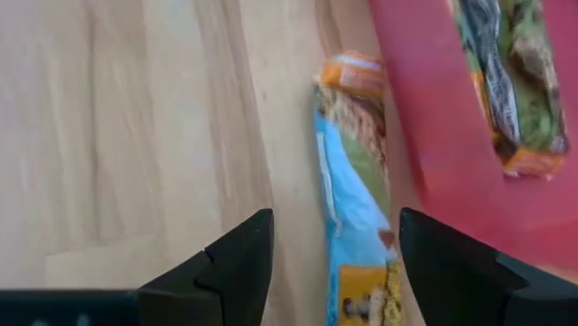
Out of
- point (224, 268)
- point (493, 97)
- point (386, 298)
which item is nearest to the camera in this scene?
point (224, 268)

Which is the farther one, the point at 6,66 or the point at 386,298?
the point at 6,66

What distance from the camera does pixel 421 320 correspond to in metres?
0.135

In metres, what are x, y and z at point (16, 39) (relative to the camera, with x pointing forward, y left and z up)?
(0.161, 0.128, 0.058)

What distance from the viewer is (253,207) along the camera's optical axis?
0.471 feet

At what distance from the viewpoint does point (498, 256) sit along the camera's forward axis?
0.069 m

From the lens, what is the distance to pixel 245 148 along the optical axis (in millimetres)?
150

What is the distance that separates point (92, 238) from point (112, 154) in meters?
0.036

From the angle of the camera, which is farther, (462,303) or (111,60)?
(111,60)

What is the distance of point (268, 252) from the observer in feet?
0.303

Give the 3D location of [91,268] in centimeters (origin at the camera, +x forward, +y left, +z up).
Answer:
(13.5, 7.8, -4.2)

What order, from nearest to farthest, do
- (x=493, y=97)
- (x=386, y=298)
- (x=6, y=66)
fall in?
(x=386, y=298) < (x=493, y=97) < (x=6, y=66)

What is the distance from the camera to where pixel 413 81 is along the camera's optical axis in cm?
14.3

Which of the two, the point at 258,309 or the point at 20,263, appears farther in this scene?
the point at 20,263

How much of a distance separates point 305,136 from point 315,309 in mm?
74

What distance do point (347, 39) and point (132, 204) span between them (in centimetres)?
12.6

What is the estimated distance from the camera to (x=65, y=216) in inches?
5.52

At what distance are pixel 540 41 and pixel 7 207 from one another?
23.4 cm

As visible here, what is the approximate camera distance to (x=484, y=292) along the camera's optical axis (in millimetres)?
62

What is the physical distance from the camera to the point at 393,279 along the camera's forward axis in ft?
0.387

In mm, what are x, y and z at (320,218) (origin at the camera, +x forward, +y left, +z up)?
(143, -14, -24)

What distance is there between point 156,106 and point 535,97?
164 millimetres

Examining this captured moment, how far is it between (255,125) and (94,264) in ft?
0.285
